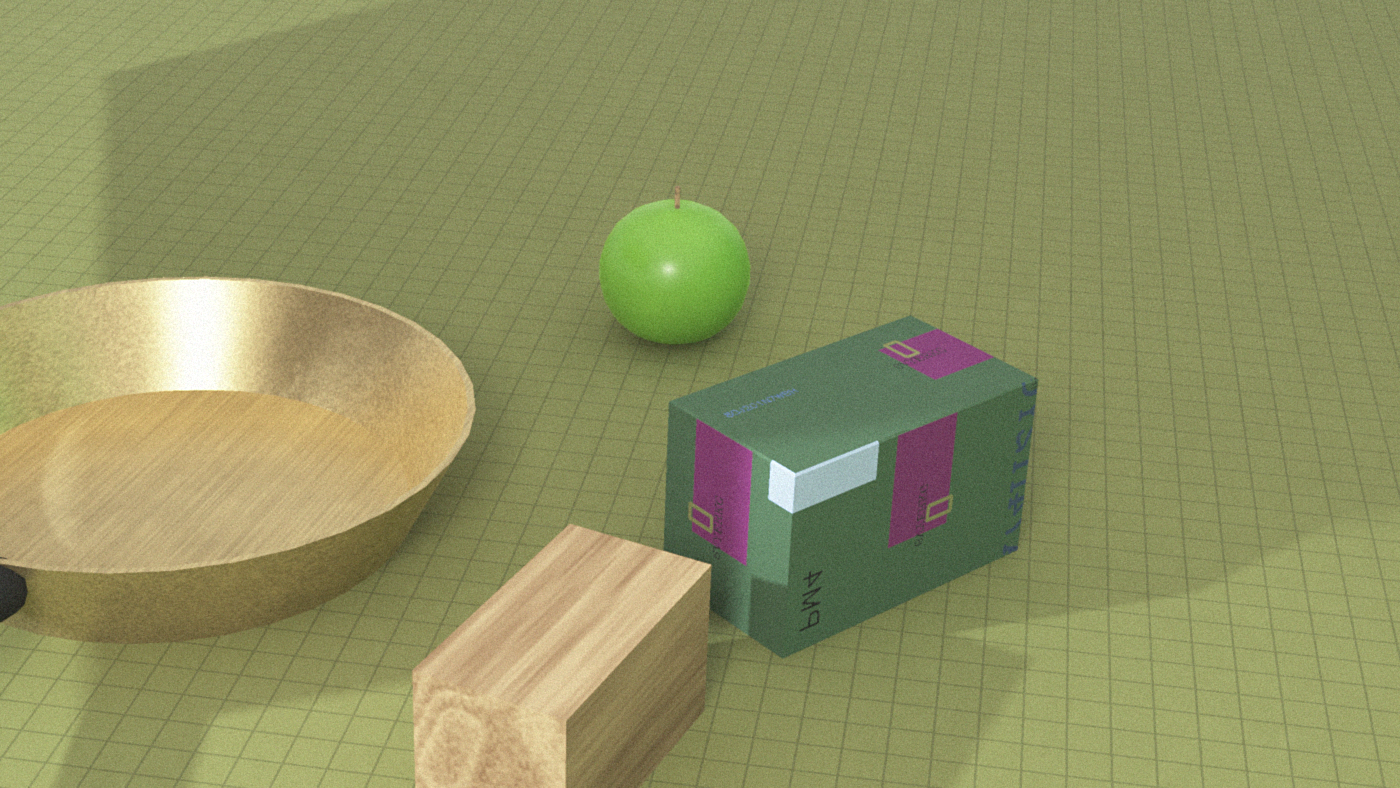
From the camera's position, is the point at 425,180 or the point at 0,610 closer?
the point at 0,610

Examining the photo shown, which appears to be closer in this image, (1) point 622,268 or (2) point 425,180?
(1) point 622,268

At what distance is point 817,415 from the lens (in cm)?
80.8

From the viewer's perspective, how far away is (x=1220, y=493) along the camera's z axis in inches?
36.38

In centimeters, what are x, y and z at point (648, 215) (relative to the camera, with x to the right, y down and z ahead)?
(-2.3, -8.0, 100.3)

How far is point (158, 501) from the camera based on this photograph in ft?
2.88

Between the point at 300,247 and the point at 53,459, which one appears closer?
the point at 53,459

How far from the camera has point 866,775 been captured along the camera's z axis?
2.448 ft

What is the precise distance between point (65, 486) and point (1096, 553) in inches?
16.10

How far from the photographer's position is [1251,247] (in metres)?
1.15

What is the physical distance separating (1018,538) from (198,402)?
35.2 centimetres

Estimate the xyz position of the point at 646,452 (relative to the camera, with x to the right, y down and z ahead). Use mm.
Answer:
(-22, 25, 936)

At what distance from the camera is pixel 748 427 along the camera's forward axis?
31.39 inches

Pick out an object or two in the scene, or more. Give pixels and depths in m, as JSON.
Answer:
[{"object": "block", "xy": [568, 671], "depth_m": 0.689}]

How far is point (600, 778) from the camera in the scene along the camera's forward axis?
702 mm

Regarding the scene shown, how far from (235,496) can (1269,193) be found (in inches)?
24.32

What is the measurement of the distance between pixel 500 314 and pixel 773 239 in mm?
165

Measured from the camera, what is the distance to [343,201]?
116.1cm
